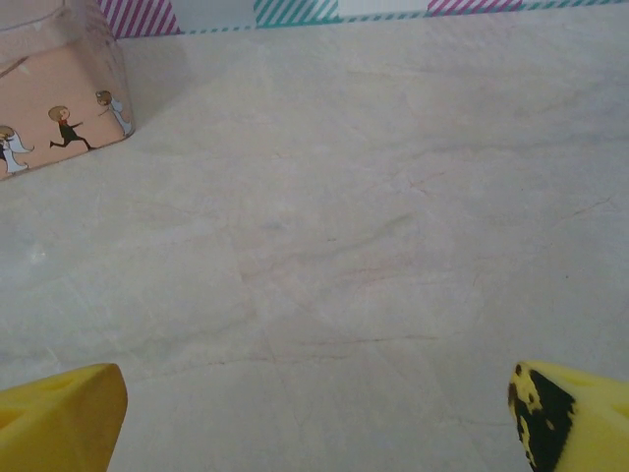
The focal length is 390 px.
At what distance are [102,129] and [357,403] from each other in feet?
0.818

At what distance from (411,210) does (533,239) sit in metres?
0.061

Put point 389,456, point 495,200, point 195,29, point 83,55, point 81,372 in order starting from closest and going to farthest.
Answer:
point 81,372, point 389,456, point 495,200, point 83,55, point 195,29

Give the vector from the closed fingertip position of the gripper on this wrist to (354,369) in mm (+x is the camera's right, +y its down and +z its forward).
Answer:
(17, 20, 67)

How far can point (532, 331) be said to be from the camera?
0.160 meters

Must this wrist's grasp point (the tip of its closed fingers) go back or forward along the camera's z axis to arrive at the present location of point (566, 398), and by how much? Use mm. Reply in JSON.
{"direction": "back", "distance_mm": 19}

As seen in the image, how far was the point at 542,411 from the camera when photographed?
0.081 metres

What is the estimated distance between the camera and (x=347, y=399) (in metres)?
0.152

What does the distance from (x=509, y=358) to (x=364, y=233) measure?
0.288ft

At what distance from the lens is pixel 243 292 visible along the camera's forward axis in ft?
0.623

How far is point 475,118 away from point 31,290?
0.285 m

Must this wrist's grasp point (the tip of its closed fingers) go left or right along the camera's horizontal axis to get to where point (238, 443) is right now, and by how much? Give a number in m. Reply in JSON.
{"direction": "left", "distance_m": 0.029}

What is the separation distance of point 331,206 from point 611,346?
0.141 metres

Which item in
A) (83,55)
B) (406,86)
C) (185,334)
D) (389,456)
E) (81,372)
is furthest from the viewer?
(406,86)

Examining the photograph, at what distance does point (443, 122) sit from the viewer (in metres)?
0.255

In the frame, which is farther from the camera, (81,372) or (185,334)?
(185,334)

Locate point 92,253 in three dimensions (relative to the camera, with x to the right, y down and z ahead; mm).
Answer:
(-123, 9, 218)

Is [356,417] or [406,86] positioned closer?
[356,417]

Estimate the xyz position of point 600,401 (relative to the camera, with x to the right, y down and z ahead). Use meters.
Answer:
(0.052, 0.030, 0.069)

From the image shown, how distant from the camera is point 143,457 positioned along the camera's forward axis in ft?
0.484

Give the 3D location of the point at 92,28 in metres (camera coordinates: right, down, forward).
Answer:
(-0.151, -0.145, 0.265)

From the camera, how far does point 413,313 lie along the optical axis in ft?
0.565

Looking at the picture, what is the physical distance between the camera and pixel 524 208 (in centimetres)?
20.1

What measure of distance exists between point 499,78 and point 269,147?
0.577ft

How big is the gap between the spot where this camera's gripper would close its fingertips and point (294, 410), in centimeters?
6.8

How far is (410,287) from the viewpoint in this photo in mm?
180

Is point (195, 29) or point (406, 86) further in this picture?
point (195, 29)
